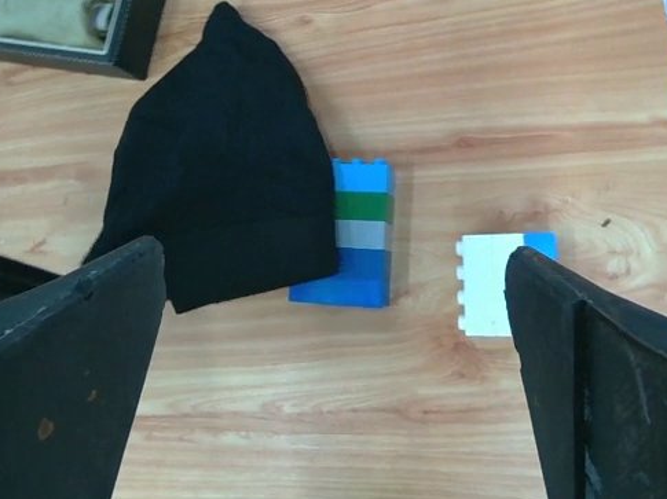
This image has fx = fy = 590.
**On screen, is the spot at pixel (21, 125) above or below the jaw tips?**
above

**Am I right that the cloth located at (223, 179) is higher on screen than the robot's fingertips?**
yes

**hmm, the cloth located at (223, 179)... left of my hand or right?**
left

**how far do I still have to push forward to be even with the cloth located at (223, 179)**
approx. 7.4 in

